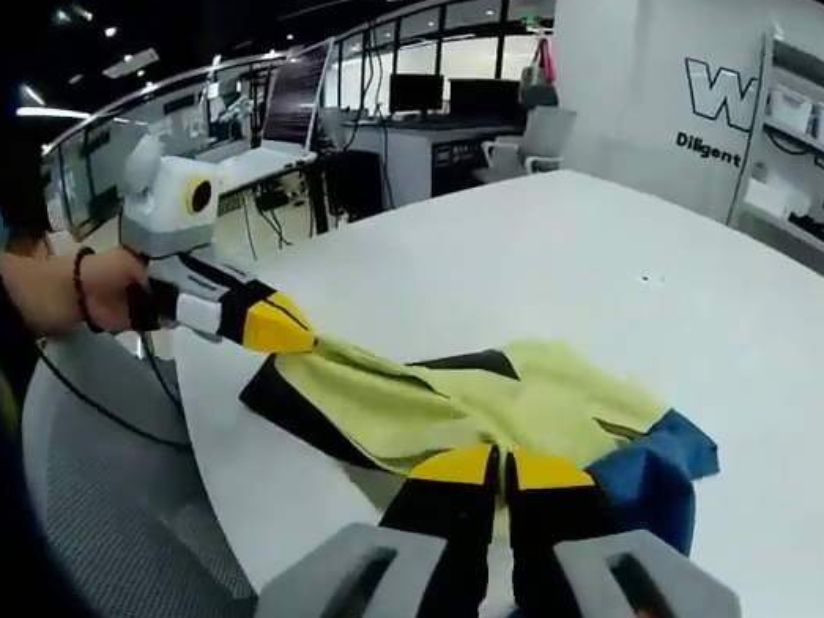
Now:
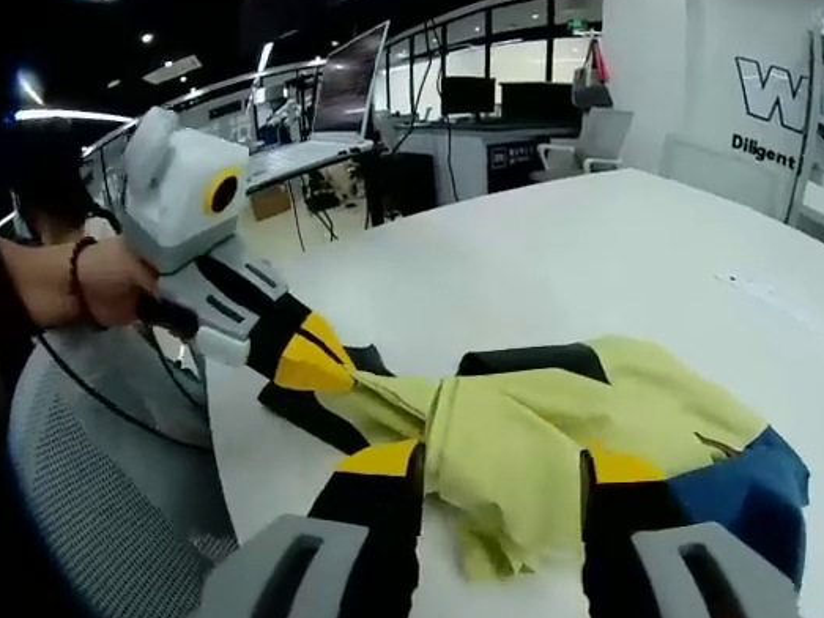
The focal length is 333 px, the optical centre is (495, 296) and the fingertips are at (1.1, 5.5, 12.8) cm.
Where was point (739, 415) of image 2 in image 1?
[644, 402]
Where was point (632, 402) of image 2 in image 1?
[541, 396]
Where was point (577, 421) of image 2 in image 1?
[492, 413]
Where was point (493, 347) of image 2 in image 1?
[423, 356]
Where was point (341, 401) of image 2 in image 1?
[298, 369]
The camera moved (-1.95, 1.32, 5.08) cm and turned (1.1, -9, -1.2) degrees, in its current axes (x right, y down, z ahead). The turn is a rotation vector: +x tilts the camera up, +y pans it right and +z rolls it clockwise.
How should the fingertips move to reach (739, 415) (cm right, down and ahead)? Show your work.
Same point in image 1: (644, 402)
Lens distortion: too large to triangulate
Depth by eye ≈ 19.7 cm
Right of the camera ≈ 19.2 cm
Down from the camera ≈ 9.3 cm
From the fingertips = (right, down, depth) - fingertips = (19.2, 9.3, 19.7) - (1.1, 5.5, 12.8) = (18.1, 3.8, 6.9) cm
Between the fingers? no
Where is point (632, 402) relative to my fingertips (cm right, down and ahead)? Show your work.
Same point in image 1: (541, 396)
Lens distortion: too large to triangulate
Depth by eye ≈ 20.2 cm
Right of the camera ≈ 9.2 cm
Down from the camera ≈ 7.1 cm
From the fingertips = (right, down, depth) - fingertips = (9.2, 7.1, 20.2) - (1.1, 5.5, 12.8) = (8.1, 1.6, 7.4) cm
Between the fingers? no
